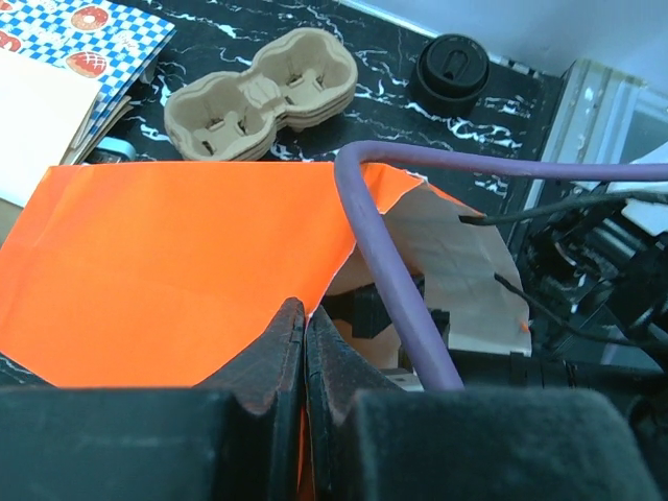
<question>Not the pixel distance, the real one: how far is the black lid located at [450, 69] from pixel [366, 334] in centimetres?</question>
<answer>43.1 centimetres</answer>
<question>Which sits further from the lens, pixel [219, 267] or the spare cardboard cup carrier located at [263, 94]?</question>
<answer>The spare cardboard cup carrier located at [263, 94]</answer>
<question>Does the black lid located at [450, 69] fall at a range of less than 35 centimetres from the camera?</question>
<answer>No</answer>
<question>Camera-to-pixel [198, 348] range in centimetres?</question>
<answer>17.3 centimetres</answer>
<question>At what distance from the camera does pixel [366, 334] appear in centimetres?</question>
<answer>20.3 centimetres</answer>
